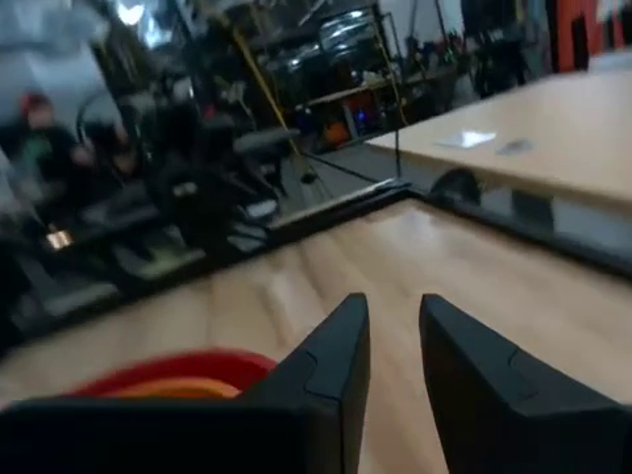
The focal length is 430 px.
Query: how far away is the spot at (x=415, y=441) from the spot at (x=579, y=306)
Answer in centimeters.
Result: approximately 20 centimeters
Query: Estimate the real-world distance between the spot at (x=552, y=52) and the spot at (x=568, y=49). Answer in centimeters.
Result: approximately 20 centimeters
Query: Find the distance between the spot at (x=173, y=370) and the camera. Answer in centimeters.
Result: approximately 29 centimeters
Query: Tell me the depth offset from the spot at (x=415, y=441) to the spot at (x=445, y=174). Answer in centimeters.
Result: approximately 43 centimeters
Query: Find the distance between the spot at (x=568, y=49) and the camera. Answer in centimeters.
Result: approximately 325 centimeters
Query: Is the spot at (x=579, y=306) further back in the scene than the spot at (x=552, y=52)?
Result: no
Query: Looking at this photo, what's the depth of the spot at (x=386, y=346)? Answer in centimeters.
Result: approximately 41 centimeters
